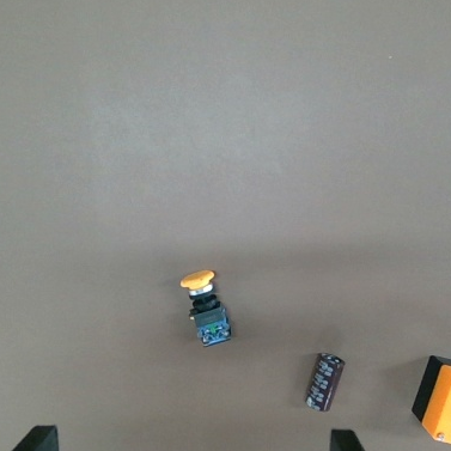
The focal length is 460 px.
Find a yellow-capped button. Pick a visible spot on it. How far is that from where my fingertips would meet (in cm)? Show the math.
Where the fingertips would meet: pixel (198, 440), depth ≈ 16.4 cm
Yellow-capped button: pixel (200, 279), depth ≈ 50.3 cm
Forward = object depth − fingertip depth = 50.3 − 16.4 = 33.9 cm
Right of the fingertips ≈ -2.0 cm
Down from the fingertips ≈ -5.2 cm
Straight-line distance = √(forward² + right² + down²) = √(33.9² + (-2.0)² + (-5.2)²) = 34.4 cm
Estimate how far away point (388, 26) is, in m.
0.482
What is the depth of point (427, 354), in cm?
54.8
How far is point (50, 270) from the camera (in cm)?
53.1
